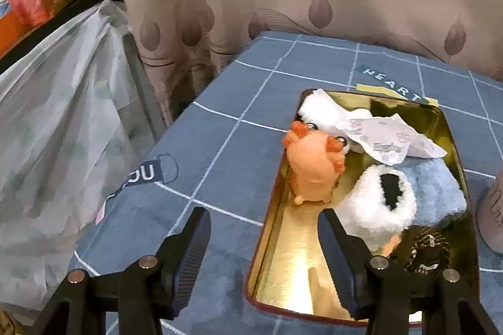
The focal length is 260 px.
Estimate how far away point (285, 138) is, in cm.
21.7
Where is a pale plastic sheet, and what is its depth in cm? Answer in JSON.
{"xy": [59, 130], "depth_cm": 47.0}
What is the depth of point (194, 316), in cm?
17.2
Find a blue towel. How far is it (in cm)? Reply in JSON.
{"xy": [439, 197], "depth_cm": 17.8}
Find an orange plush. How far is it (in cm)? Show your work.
Location: (314, 156)
Edges: (289, 163), (344, 159)
Apparent span = √((344 - 289)² + (163 - 159)²) = 55 px
Actual span ≈ 4.6 cm
Distance from the camera = focal length · actual span / apparent span = 260 · 4.6 / 55 = 21.7 cm
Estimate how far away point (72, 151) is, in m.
0.521
